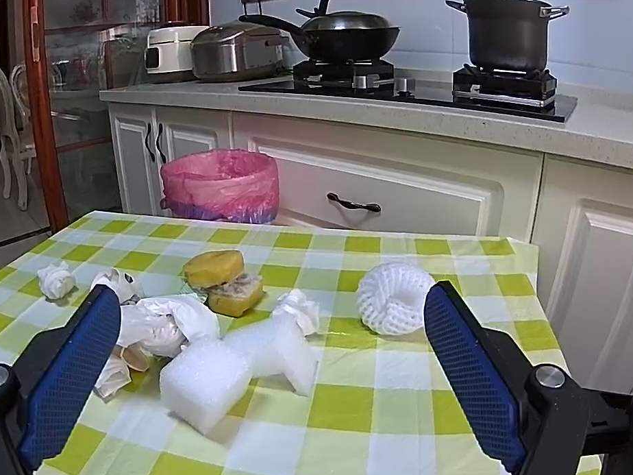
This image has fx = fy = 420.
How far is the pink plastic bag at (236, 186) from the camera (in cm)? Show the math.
Actual size ≈ 23.2 cm
Opposite edges: (163, 186), (278, 186)
Size in pixels = 278 − 163 = 115 px
Depth = focal length × actual size / size in pixels = 420 × 23.2 / 115 = 84.7 cm
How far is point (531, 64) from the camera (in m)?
0.743
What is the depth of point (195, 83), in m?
1.495
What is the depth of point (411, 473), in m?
0.264
